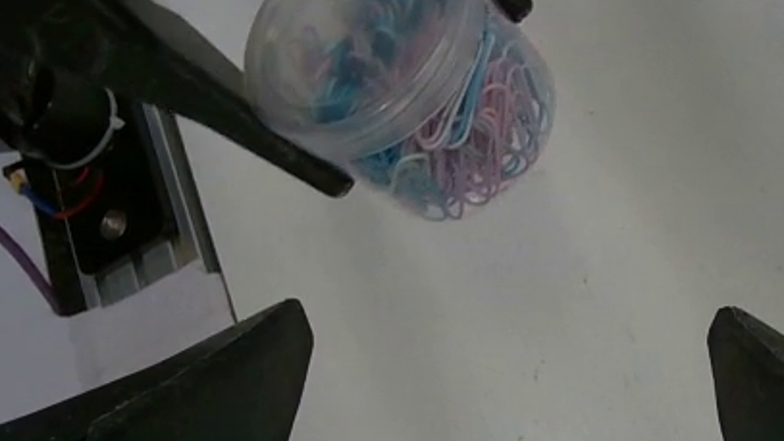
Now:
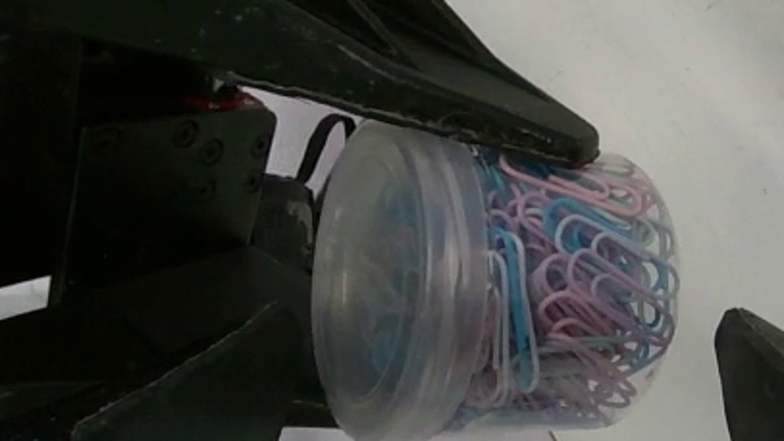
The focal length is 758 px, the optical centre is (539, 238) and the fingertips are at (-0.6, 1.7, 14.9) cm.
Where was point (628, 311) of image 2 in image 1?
[518, 129]
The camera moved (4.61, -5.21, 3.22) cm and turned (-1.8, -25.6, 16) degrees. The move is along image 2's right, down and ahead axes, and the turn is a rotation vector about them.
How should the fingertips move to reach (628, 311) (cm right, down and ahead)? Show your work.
Same point in image 1: (518, 129)
Lens distortion: small
Corrected for the turn = (518, 129) rotated by (1.8, 25.6, -16) degrees = (835, 55)
Parallax in y = 55 − 311 = -256 px
Pixels from centre = 55 − 238 = -183 px
Depth = (focal length × move down − pixels from centre × move ahead) / parallax = (758 × (-5.21) − (-183) × 3.22) / (-256) = (-3949.18 − (-589.26)) / (-256) = -3359.92 / (-256) = 13.1 cm
Right of the camera = (x − centre x) × depth / focal length = (628 − 539) × 13.1 / 758 = 1.5 cm
Down from the camera = (y − centre y) × depth / focal length = (311 − 238) × 13.1 / 758 = 1.3 cm
Offset = (right, down, depth) − fingertips = (1.5, 1.3, 13.1) − (-0.6, 1.7, 14.9) = (2.1, -0.4, -1.8) cm
Between the fingers? maybe
